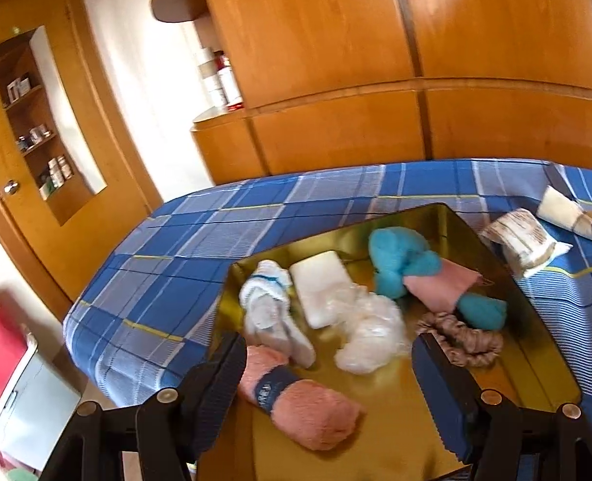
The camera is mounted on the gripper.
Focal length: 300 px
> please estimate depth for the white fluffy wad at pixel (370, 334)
roughly 0.214m
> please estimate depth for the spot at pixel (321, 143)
roughly 0.608m
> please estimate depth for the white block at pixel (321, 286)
roughly 0.305m
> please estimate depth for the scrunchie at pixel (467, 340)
roughly 0.194m
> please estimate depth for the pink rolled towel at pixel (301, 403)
roughly 0.195m
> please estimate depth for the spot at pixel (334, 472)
roughly 0.174m
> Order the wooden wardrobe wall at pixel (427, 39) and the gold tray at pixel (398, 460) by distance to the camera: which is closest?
the gold tray
